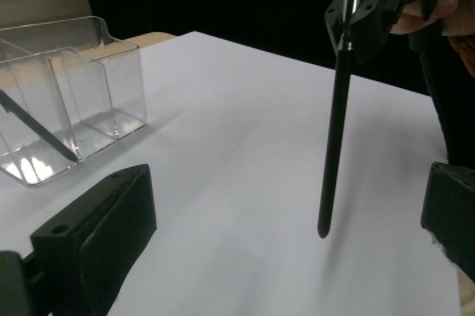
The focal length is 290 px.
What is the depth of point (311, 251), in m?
0.217
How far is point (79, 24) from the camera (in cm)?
26.2
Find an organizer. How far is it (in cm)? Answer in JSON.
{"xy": [62, 95], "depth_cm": 21.8}
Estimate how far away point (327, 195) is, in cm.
16.1
